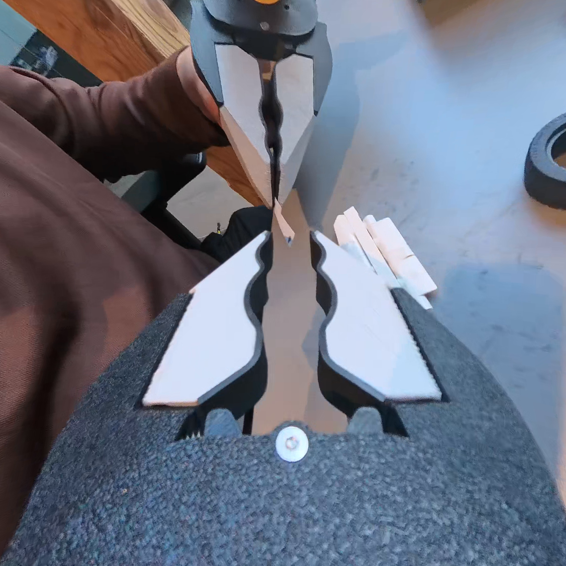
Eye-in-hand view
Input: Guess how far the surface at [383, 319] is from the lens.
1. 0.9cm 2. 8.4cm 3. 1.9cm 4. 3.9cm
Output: 2
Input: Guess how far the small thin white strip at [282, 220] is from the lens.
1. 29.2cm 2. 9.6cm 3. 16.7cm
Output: 3
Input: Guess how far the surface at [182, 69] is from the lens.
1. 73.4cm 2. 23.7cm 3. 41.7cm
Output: 2
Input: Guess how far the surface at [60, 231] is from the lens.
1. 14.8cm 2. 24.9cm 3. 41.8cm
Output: 2
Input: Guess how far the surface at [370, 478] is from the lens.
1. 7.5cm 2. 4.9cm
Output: 2
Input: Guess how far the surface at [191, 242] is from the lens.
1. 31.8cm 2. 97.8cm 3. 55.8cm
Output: 3
